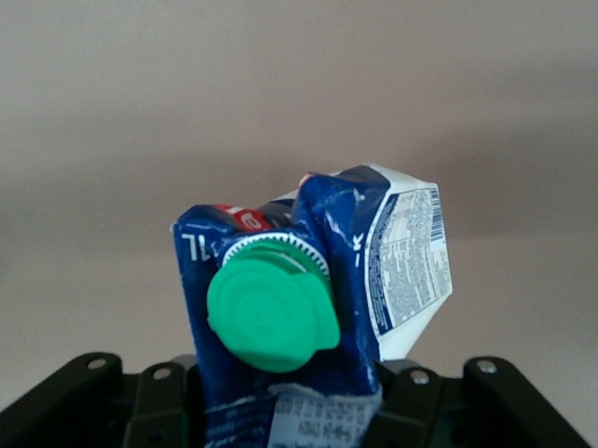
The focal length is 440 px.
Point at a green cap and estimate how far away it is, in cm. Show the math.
Position in the image: (272, 314)
Edge pixels: (239, 250), (304, 362)
Span in pixels = sqrt((304 - 239)**2 + (362 - 250)**2) = 129 px
True span ~ 3.0 cm
Depth = focal length * true span / span in pixels = 440 * 3.0 / 129 = 10.2 cm
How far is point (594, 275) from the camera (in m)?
0.437
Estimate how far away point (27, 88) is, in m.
0.430
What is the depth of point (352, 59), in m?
0.391
